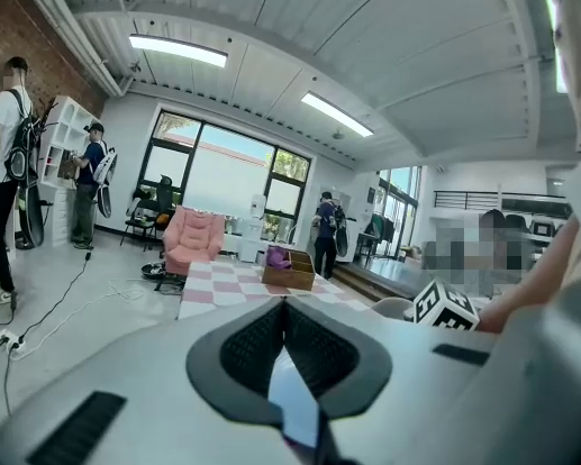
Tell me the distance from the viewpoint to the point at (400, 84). 55.6 inches
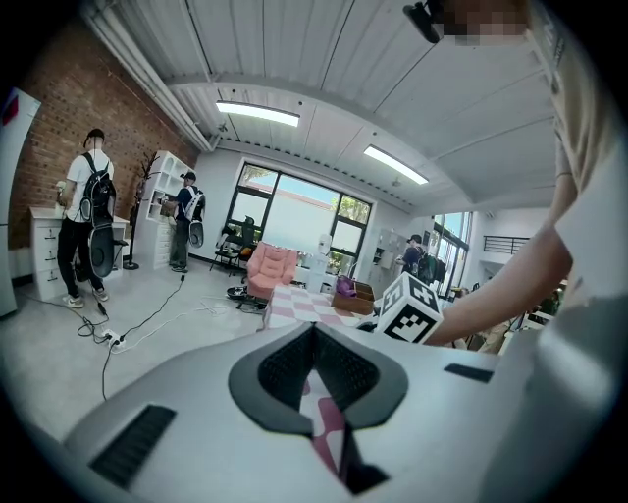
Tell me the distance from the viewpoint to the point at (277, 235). 142.3 inches
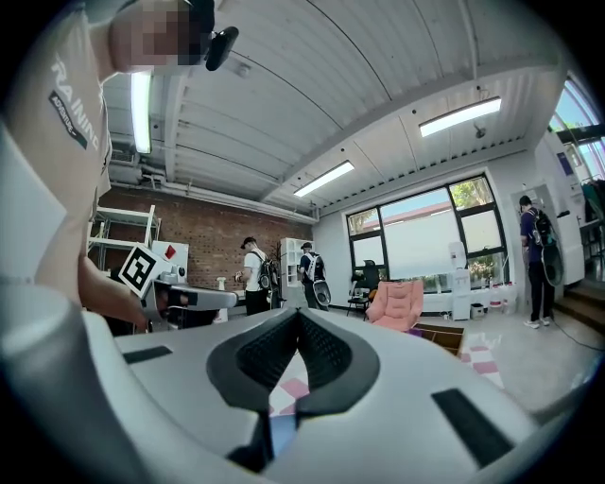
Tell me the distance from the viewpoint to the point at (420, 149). 70.0 inches
